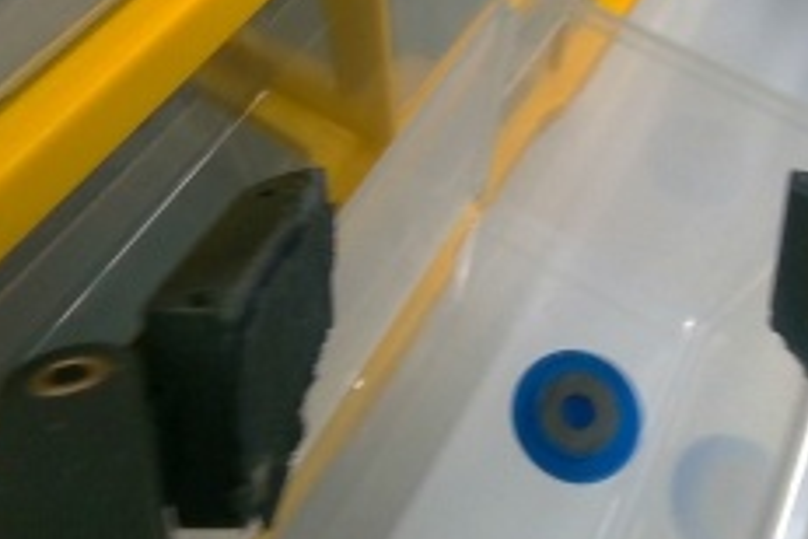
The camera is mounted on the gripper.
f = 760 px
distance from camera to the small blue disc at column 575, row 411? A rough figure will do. Roughly 17 cm.
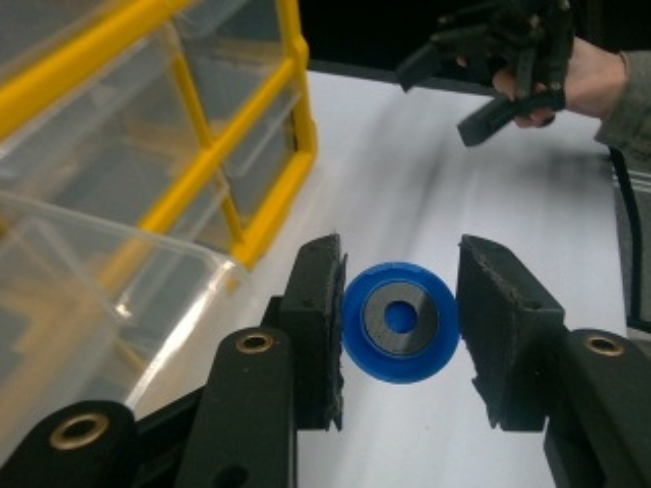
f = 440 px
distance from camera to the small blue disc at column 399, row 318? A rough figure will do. Roughly 9 cm.
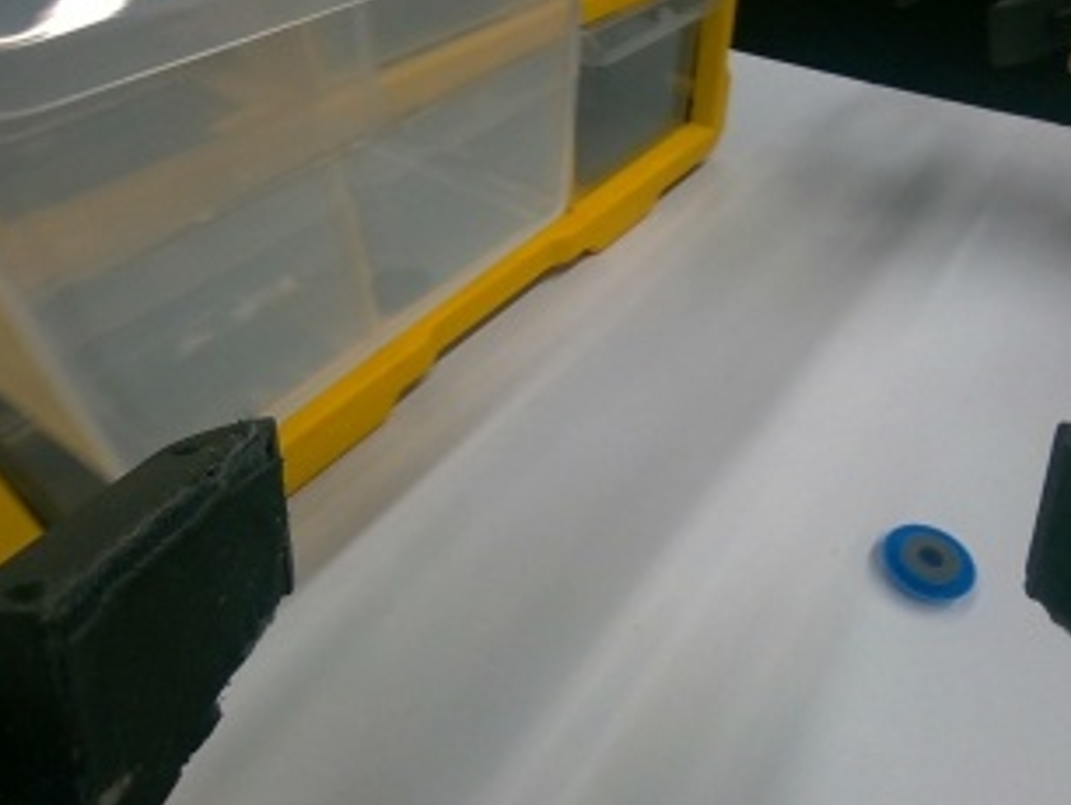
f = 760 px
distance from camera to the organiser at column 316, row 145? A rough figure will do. Roughly 22 cm.
